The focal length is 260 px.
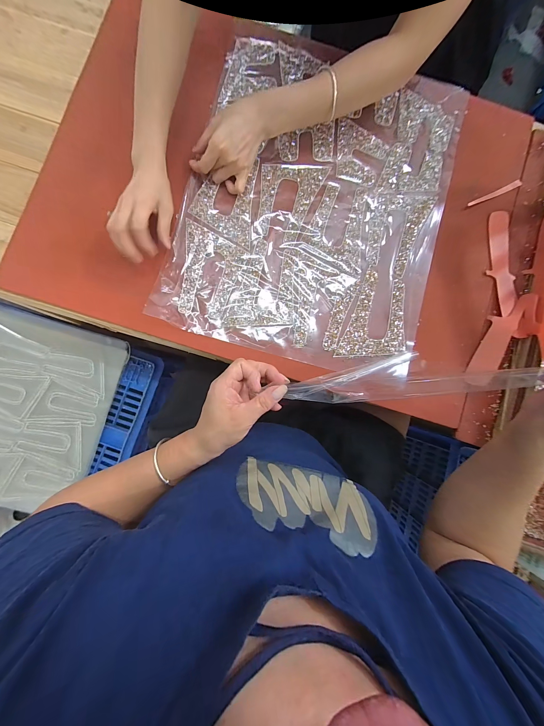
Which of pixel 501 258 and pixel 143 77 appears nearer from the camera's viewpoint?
pixel 143 77

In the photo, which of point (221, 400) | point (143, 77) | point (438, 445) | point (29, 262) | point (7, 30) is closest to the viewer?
point (221, 400)

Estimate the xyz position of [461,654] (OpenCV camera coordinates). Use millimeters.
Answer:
(134, 206, 187)

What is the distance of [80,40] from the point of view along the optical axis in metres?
0.464

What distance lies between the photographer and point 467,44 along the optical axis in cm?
56.4

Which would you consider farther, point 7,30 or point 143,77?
point 7,30

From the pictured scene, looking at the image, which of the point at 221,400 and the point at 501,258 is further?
the point at 501,258

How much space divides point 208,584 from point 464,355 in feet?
1.616

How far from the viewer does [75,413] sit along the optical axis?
676 mm

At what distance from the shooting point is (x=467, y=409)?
1.463ft

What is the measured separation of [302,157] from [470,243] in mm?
334

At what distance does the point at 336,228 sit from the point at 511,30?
2.049 m

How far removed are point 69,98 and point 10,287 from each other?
340 mm

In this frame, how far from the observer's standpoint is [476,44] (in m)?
0.573

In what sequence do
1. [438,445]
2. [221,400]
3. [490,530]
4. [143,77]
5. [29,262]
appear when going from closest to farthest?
1. [221,400]
2. [490,530]
3. [143,77]
4. [29,262]
5. [438,445]

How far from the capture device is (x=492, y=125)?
0.491m

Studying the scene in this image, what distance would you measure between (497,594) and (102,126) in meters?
0.813

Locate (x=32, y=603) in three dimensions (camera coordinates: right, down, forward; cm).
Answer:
(-14.3, 14.4, 15.8)

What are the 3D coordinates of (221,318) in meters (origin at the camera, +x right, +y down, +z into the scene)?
(-0.084, -0.073, 0.434)

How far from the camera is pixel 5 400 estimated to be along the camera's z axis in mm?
660

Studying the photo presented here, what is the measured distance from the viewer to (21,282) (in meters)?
0.422

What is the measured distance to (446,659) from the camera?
7.14 inches

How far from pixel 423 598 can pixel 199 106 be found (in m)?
0.759
